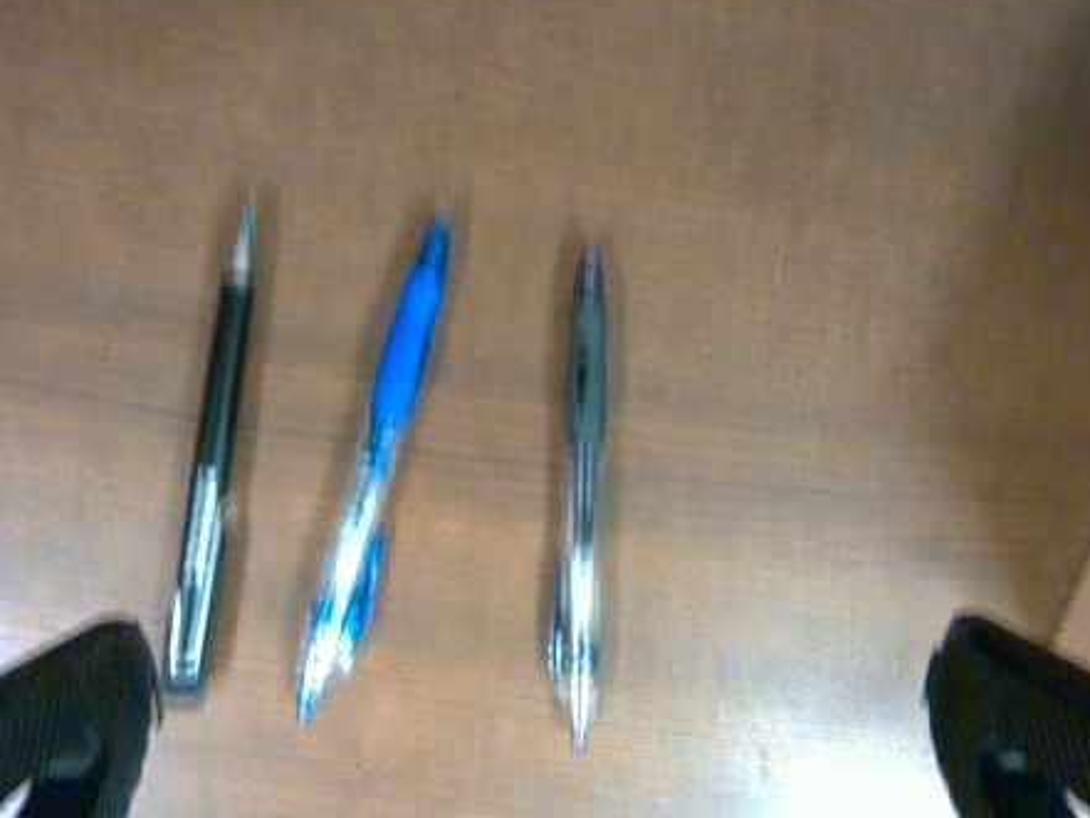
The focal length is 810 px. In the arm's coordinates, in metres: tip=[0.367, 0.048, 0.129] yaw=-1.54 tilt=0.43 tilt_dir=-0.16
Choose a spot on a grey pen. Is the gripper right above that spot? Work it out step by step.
Grey pen: pixel (579, 599)
Where the gripper would land: (511, 473)
Offset right in the picture: about 0.020 m
Offset up in the picture: about -0.036 m
Picture right, in the arm's axes = (cos(yaw), sin(yaw)) = (cos(-1.54), sin(-1.54)) = (0.031, -1.000)
Picture up, in the arm's axes = (-sin(yaw), cos(yaw)) = (1.000, 0.031)
Move = offset right * picture right + offset up * picture up = 0.020 * (0.031, -1.000) + (-0.036) * (1.000, 0.031) = (-0.035, -0.021) m
Target = tip + move = (0.367, 0.048) + (-0.035, -0.021) = (0.332, 0.027) m
Distance to move = sqrt((-0.035)^2 + (-0.021)^2) = 0.041 m
Lined up (within 0.02 m)? 0.041 >= 0.02, so no
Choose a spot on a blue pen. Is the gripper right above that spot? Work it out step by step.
Blue pen: pixel (352, 567)
Where the gripper would land: (511, 473)
Offset right in the picture: about -0.044 m
Offset up in the picture: about -0.026 m
Picture right, in the arm's axes = (cos(yaw), sin(yaw)) = (cos(-1.54), sin(-1.54)) = (0.031, -1.000)
Picture up, in the arm's axes = (-sin(yaw), cos(yaw)) = (1.000, 0.031)
Move = offset right * picture right + offset up * picture up = -0.044 * (0.031, -1.000) + (-0.026) * (1.000, 0.031) = (-0.027, 0.043) m
Target = tip + move = (0.367, 0.048) + (-0.027, 0.043) = (0.340, 0.091) m
Distance to move = sqrt((-0.027)^2 + 0.043^2) = 0.051 m
Lined up (within 0.02 m)? 0.051 >= 0.02, so no
